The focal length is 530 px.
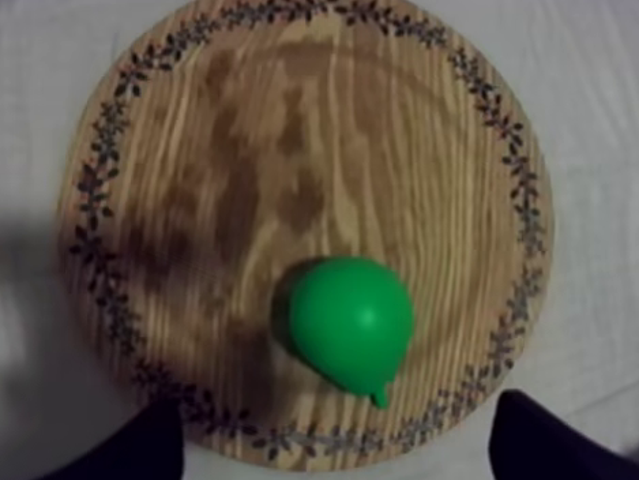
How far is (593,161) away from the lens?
0.338m

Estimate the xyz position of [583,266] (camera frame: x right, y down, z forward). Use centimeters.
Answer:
(17.9, 1.7, 32.5)

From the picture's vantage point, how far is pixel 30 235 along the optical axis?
268 millimetres

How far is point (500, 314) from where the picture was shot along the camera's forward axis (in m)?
0.305

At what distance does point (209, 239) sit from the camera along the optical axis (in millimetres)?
281

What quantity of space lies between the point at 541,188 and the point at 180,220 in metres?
0.223

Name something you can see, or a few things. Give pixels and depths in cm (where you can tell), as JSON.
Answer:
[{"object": "pear", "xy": [350, 319]}, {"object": "board", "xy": [278, 127], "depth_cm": 29.6}]

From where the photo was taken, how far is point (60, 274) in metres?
0.266

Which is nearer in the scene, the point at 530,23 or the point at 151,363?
the point at 151,363

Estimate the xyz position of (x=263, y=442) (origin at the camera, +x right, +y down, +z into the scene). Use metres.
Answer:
(-0.031, 0.111, 0.275)

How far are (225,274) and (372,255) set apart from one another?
0.272ft

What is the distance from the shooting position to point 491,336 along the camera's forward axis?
11.89 inches

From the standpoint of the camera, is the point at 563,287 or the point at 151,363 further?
the point at 563,287

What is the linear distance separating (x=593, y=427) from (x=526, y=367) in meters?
0.075

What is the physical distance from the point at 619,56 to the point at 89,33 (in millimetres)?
389

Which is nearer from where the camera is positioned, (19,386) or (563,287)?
(19,386)

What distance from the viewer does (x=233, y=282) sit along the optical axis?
0.923 ft

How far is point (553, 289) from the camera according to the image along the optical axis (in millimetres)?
318
